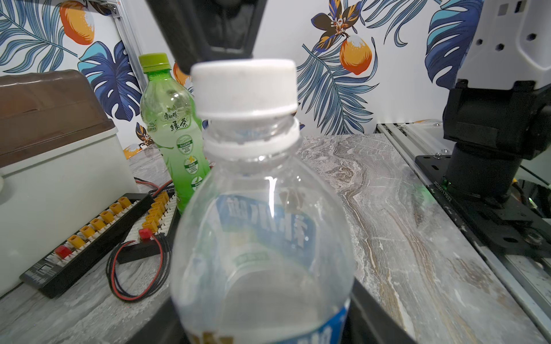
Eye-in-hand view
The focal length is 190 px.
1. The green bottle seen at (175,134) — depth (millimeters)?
233 millimeters.
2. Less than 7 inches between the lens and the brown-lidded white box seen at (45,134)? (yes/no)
No.
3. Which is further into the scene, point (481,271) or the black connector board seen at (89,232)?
The black connector board seen at (89,232).
